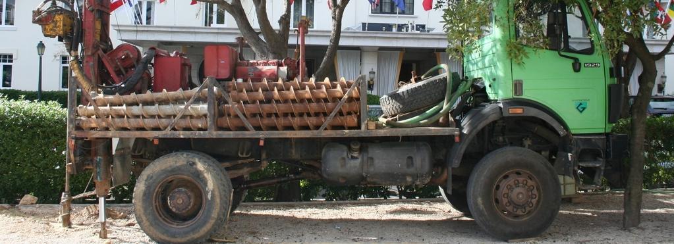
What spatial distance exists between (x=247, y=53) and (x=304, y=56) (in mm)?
11782

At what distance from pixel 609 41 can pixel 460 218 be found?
2.99m

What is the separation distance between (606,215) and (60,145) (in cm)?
799

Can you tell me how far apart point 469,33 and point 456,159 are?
1.45 meters

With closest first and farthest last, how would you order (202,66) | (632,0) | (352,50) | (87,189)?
(632,0) < (202,66) < (87,189) < (352,50)

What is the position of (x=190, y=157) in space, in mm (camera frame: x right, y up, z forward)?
(-1632, -395, 5805)

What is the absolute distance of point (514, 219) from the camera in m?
5.86

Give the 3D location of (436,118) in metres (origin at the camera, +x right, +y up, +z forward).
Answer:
(1.14, 0.04, 6.00)

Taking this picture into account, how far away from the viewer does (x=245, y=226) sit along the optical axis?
6.68m

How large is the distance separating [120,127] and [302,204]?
317 cm

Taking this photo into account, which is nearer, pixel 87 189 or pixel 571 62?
pixel 571 62

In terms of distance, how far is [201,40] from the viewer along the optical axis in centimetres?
1844

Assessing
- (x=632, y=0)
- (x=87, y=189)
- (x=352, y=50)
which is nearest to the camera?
(x=632, y=0)

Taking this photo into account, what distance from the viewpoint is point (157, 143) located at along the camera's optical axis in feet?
19.0

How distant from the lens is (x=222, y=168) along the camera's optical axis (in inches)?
231

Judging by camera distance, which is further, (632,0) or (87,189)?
(87,189)

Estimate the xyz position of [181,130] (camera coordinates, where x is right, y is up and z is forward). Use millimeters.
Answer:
(-1726, -95, 5801)

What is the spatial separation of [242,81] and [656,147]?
22.3ft

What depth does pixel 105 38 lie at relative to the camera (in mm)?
6578

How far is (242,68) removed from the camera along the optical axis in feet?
22.0

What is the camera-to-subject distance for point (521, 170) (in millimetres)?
5867

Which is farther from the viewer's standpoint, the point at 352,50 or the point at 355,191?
the point at 352,50

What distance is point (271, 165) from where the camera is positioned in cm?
820
